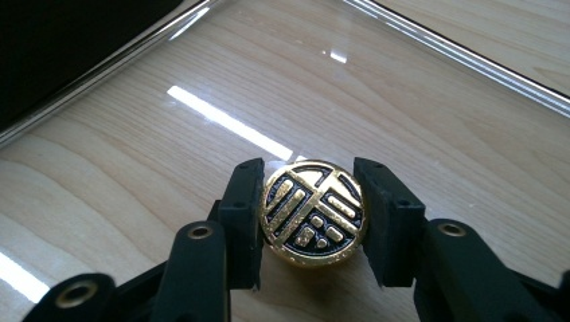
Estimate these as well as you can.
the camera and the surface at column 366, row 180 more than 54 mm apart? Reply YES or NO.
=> YES
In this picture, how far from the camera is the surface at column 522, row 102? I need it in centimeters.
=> around 14.5 cm
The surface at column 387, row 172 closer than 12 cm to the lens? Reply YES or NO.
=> YES
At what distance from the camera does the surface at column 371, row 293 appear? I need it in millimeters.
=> around 104 mm
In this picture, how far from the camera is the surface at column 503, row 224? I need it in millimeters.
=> around 117 mm
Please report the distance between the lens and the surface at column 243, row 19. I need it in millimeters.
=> around 171 mm
